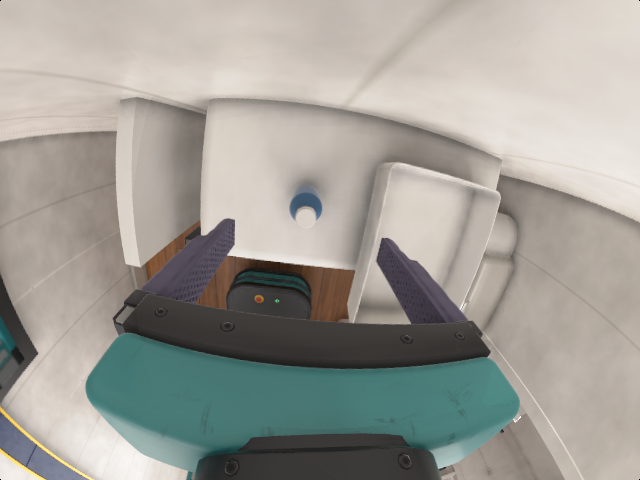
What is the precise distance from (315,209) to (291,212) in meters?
0.034

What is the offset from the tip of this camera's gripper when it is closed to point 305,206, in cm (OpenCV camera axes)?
(-0.6, -4.0, 7.2)

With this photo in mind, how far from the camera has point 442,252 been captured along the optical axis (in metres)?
0.443

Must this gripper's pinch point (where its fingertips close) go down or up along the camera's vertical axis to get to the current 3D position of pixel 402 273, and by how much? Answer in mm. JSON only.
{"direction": "down", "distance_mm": 22}

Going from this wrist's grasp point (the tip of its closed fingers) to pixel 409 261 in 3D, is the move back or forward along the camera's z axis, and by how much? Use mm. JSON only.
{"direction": "back", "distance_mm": 43}

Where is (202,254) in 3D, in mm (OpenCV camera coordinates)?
(-69, 9, 130)

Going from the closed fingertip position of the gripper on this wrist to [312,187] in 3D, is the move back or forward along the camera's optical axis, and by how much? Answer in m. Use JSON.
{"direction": "forward", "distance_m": 0.157}

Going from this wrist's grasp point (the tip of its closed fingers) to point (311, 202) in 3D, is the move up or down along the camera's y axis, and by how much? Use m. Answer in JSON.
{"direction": "up", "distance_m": 0.048}

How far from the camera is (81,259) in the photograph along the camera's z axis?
79.2cm

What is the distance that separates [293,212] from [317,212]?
0.100 ft

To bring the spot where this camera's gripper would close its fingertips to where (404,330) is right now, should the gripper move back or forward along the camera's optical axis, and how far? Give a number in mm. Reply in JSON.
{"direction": "back", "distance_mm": 130}

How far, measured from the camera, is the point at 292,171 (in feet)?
1.239

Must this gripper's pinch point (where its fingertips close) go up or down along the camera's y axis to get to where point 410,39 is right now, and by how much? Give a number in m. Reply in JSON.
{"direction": "up", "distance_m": 0.112}

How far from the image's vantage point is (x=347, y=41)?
0.114 metres

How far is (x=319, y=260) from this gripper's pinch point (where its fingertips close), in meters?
0.235

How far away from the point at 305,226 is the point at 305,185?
11.4 cm

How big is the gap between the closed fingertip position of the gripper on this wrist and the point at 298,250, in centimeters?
22.3

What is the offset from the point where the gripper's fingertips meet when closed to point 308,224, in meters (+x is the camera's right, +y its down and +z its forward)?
(-0.003, -0.019, 0.068)

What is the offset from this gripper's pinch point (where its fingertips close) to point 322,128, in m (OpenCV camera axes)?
(0.014, -0.178, 0.147)

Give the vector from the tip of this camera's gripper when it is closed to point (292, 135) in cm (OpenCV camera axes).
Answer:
(-3.3, -16.7, 14.8)
